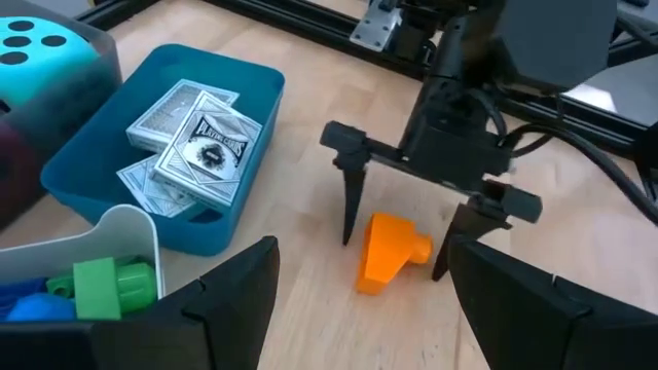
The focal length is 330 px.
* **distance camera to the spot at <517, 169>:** 0.409 metres
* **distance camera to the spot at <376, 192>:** 0.344 metres
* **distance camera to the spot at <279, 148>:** 0.355 metres
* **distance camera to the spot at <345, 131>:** 0.260 metres
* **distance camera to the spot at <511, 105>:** 0.469 metres
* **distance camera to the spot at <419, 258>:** 0.283 metres
